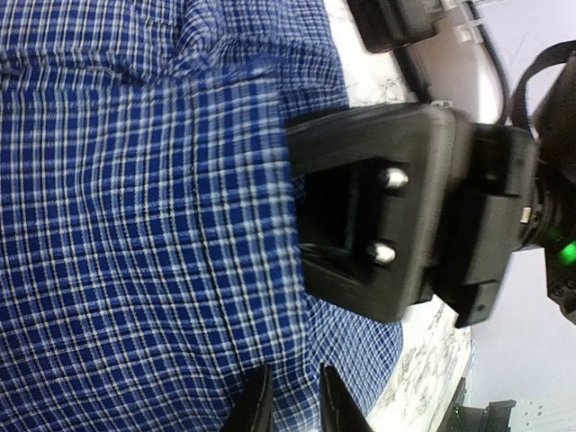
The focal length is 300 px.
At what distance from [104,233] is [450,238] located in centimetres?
10.6

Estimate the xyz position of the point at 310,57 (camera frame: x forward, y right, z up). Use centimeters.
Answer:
(16.8, 1.0, 10.2)

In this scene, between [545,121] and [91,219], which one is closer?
[91,219]

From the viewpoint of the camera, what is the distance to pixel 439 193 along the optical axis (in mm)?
81

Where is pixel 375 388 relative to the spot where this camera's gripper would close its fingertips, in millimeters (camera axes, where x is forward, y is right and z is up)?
(113, 63, -76)

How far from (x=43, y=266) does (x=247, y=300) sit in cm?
6.2

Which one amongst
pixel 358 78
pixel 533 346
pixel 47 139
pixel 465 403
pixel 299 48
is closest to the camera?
pixel 47 139

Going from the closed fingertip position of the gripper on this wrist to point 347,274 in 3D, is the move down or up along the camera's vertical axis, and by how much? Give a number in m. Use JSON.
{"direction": "up", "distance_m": 0.036}

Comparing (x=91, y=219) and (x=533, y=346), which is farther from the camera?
(x=533, y=346)

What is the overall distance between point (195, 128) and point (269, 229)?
3.7cm

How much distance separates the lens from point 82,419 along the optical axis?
6.6 centimetres

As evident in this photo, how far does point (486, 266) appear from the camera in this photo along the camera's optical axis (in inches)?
3.00

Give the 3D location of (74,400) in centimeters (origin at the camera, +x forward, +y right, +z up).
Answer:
(6.5, -6.7, -5.5)

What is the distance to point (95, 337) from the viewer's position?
7.3cm

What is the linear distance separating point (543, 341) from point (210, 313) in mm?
713

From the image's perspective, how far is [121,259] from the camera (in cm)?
8.2

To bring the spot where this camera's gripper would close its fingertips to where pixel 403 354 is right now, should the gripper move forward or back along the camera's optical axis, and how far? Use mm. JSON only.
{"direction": "forward", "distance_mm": 181}

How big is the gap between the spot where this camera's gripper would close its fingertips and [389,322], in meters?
0.037

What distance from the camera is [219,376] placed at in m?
0.090

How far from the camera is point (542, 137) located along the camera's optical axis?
106 mm

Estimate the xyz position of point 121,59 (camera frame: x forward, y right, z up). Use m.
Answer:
(0.091, -0.065, 0.061)

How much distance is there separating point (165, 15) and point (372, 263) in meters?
0.133

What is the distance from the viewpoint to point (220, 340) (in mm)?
89

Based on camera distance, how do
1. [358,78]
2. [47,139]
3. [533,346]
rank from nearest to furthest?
[47,139]
[358,78]
[533,346]

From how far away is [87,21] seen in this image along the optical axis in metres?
0.077

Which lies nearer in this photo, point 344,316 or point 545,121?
point 545,121

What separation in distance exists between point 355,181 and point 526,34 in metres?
0.623
